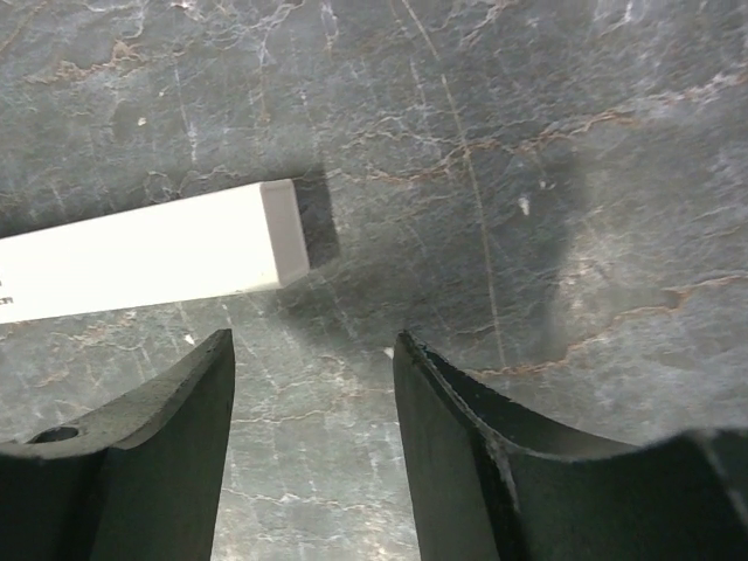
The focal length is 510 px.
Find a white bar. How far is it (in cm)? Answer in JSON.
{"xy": [214, 244], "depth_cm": 13.7}
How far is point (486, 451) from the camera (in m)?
0.067
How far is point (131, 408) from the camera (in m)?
0.088
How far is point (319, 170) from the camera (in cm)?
14.9
